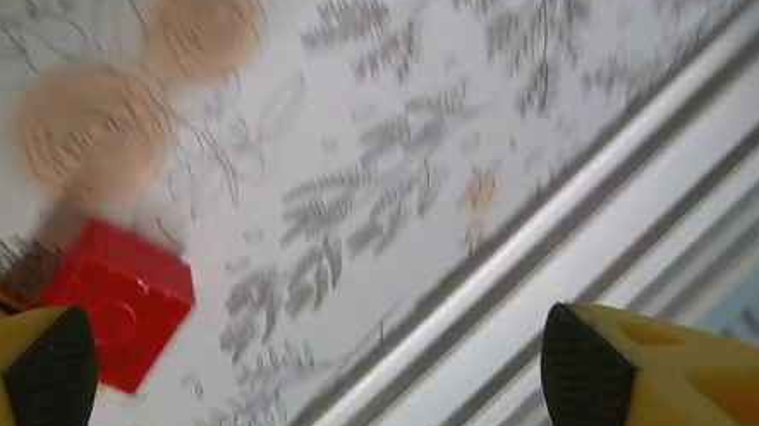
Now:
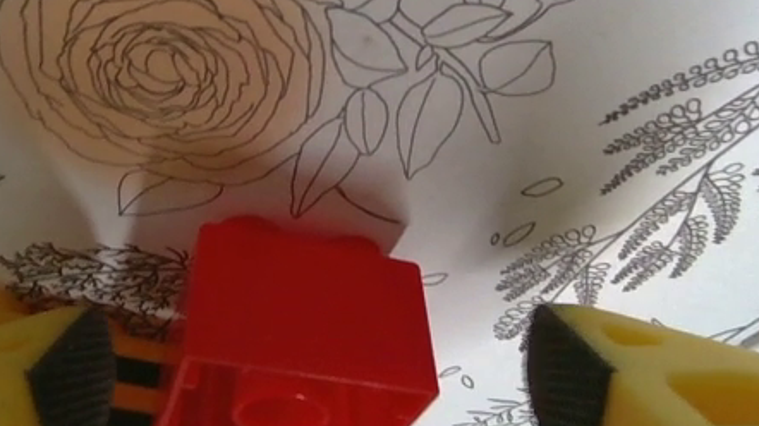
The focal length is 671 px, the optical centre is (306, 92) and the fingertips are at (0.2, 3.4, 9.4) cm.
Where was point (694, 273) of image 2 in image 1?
[323, 307]
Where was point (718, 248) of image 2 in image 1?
[333, 290]
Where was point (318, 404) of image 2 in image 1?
[132, 315]
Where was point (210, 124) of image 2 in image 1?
[108, 168]
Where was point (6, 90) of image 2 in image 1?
[17, 129]
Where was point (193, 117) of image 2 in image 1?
[101, 163]
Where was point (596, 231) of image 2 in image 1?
[277, 268]
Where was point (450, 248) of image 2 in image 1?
[205, 269]
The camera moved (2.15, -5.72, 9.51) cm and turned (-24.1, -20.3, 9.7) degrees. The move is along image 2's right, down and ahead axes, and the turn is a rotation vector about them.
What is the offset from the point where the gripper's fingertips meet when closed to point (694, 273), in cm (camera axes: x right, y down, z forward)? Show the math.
Match in image 1: (323, 307)
Lens distortion: small
With the camera's turn undone = (323, 307) rotated by (24.1, 20.3, -9.7) degrees = (584, -6)
Shift in y = -6 - 273 = -279 px
Pixels from centre = -6 - 92 = -98 px
Depth = (focal length * move down - pixels from centre * move ahead) / shift = (671 * (-5.72) - (-98) * 9.51) / (-279) = (-3838.12 - (-931.98)) / (-279) = -2906.14 / (-279) = 10.4 cm
Right of the camera = (x - centre x) * depth / focal length = (694 - 306) * 10.4 / 671 = 6.0 cm
Down from the camera = (y - centre y) * depth / focal length = (273 - 92) * 10.4 / 671 = 2.8 cm
From the fingertips = (right, down, depth) - fingertips = (6.0, 2.8, 10.4) - (0.2, 3.4, 9.4) = (5.8, -0.6, 1.0) cm
Between the fingers? no
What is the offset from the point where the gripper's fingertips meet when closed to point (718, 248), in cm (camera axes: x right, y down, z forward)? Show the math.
Match in image 1: (333, 290)
Lens distortion: small
With the camera's turn undone = (333, 290) rotated by (24.1, 20.3, -9.7) degrees = (594, -25)
Shift in y = -25 - 248 = -273 px
Pixels from centre = -25 - 92 = -117 px
Depth = (focal length * move down - pixels from centre * move ahead) / shift = (671 * (-5.72) - (-117) * 9.51) / (-273) = (-3838.12 - (-1112.67)) / (-273) = -2725.45 / (-273) = 10.0 cm
Right of the camera = (x - centre x) * depth / focal length = (718 - 306) * 10.0 / 671 = 6.1 cm
Down from the camera = (y - centre y) * depth / focal length = (248 - 92) * 10.0 / 671 = 2.3 cm
From the fingertips = (right, down, depth) - fingertips = (6.1, 2.3, 10.0) - (0.2, 3.4, 9.4) = (5.9, -1.1, 0.6) cm
Between the fingers? no
